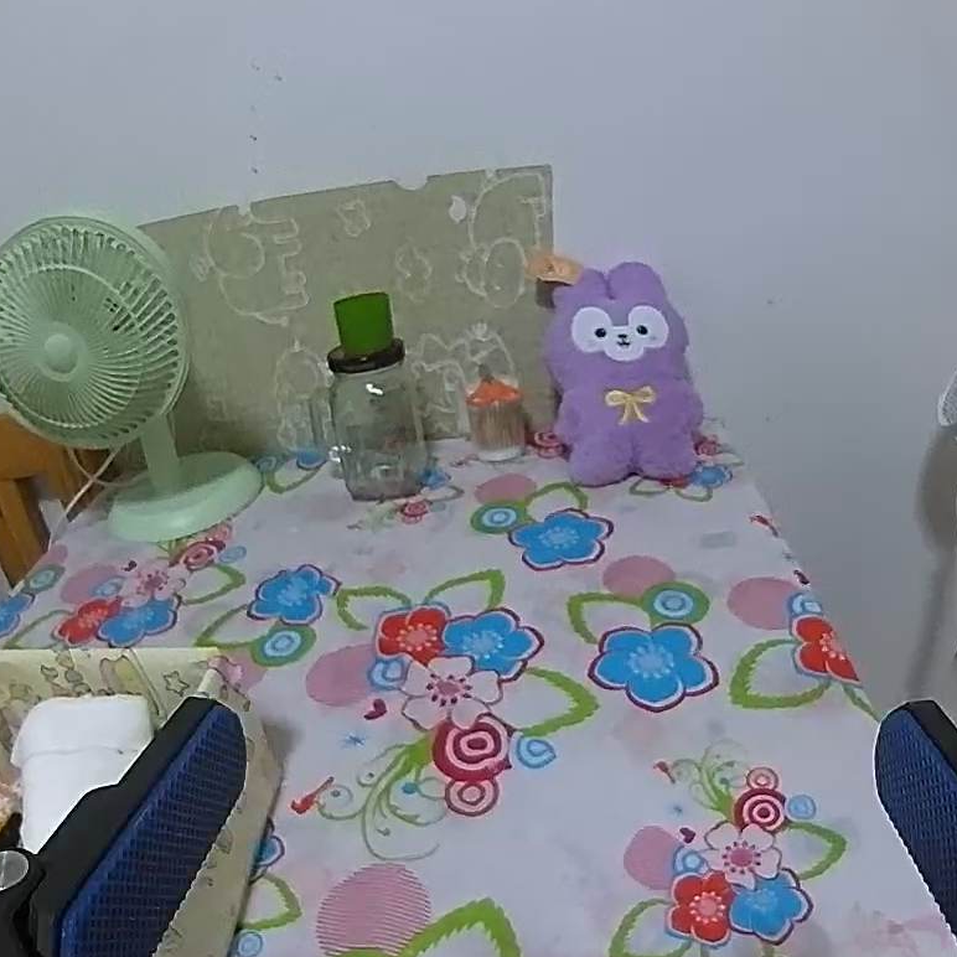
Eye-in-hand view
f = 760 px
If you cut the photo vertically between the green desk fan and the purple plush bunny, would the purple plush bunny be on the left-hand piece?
no

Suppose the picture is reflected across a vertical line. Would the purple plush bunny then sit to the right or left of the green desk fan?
left

